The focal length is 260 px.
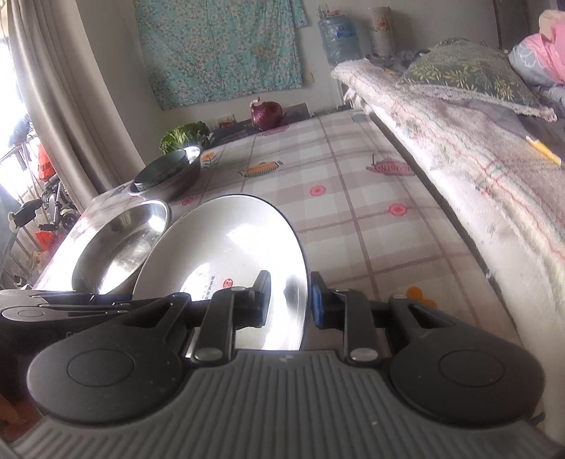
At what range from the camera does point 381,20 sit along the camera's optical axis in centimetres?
146.4

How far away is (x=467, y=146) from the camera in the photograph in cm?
23.7

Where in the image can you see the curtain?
(70, 106)

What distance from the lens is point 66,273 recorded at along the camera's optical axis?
0.37m

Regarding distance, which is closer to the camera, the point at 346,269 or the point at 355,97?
the point at 346,269

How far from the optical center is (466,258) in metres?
0.20

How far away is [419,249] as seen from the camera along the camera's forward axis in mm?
220

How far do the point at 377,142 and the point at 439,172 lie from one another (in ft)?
0.53

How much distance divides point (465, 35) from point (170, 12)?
2488mm

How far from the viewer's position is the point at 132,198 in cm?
53.1

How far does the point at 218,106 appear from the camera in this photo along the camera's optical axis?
206.3 centimetres

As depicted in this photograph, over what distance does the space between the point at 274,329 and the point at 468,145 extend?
0.27m

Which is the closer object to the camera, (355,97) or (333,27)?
(355,97)

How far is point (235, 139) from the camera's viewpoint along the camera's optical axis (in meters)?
0.78

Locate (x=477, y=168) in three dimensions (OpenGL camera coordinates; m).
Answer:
(0.189, 0.045, -0.207)

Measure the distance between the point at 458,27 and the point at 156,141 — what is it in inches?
108.19

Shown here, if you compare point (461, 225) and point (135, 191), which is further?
point (135, 191)

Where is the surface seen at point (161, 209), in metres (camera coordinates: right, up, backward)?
(-0.180, 0.007, -0.353)
